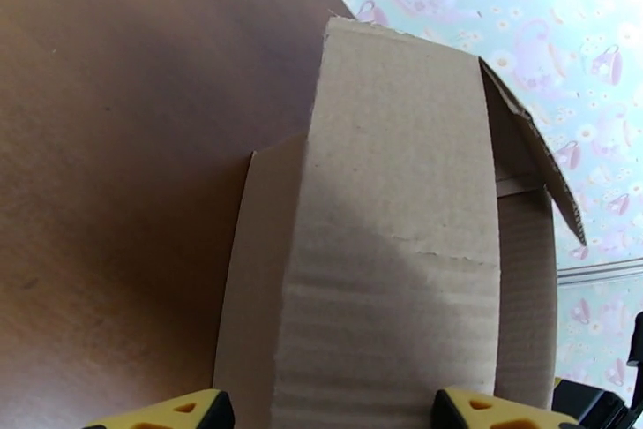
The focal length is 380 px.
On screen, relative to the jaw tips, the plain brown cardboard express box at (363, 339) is higher.
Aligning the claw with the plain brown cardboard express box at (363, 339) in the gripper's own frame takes 6 mm right and 11 mm up.
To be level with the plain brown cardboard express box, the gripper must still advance 14 mm.
